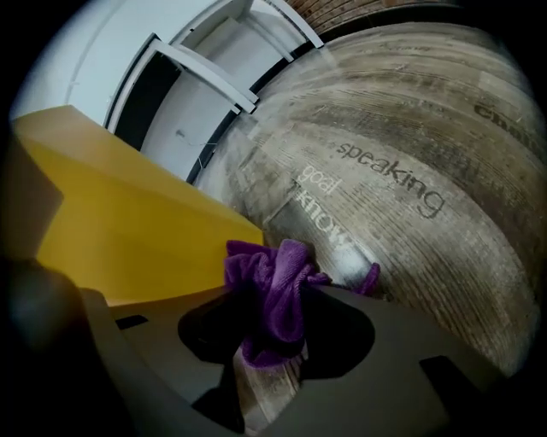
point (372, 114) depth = 113 millimeters
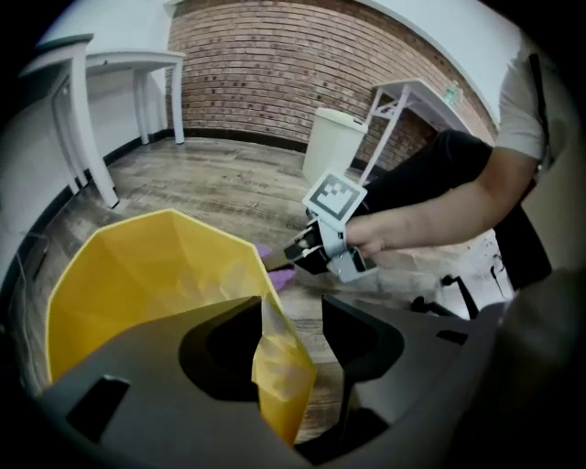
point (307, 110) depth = 909 millimeters
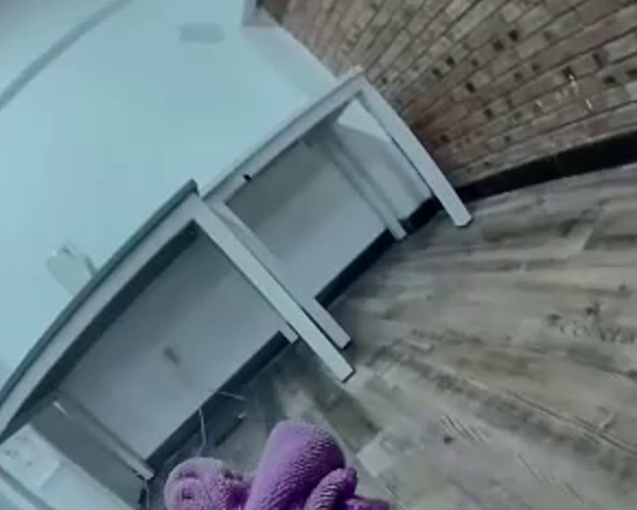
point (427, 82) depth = 1348 millimeters
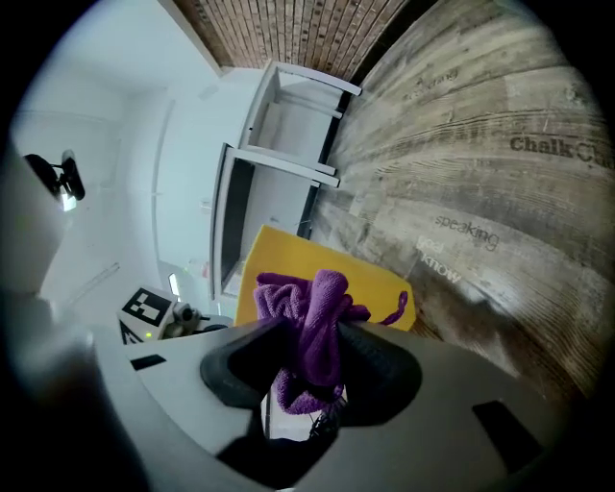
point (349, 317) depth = 95 millimeters
